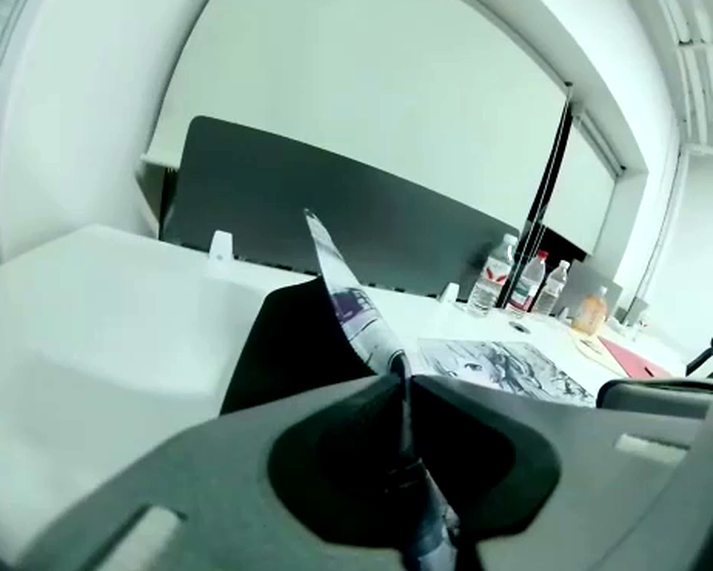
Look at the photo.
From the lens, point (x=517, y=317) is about 61.1 cm away.
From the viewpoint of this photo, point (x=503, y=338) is 47.7 cm away.
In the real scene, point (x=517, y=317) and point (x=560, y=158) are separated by 82.1 cm, point to point.
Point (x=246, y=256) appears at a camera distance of 46.1 cm.
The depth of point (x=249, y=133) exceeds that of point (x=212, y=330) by 7.8 cm.
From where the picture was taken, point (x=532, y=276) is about 56.8 cm away.
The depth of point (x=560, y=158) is 71.5 cm.
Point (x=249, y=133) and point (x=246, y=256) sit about 23.1 cm from each other.
